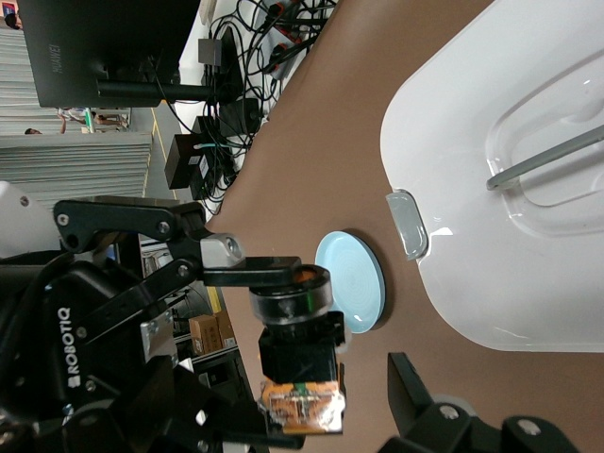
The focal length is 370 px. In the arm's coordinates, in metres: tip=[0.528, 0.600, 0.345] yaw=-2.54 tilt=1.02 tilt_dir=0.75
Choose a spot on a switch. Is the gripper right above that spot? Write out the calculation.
Switch: pixel (300, 364)
Where the gripper would land: (316, 347)
Error right in the picture ≈ -0.004 m
Error up in the picture ≈ -0.009 m
Picture right, in the arm's axes = (cos(yaw), sin(yaw)) = (cos(-2.54), sin(-2.54)) = (-0.824, -0.566)
Picture up, in the arm's axes = (-sin(yaw), cos(yaw)) = (0.566, -0.824)
Move = error right * picture right + error up * picture up = -0.004 * (-0.824, -0.566) + (-0.009) * (0.566, -0.824) = (-0.002, 0.010) m
New position = tip + move = (0.528, 0.600) + (-0.002, 0.010) = (0.526, 0.610) m
Length of the move = sqrt((-0.002)^2 + 0.010^2) = 0.010 m
Lined up (within 0.02 m)? 0.010 < 0.02, so yes
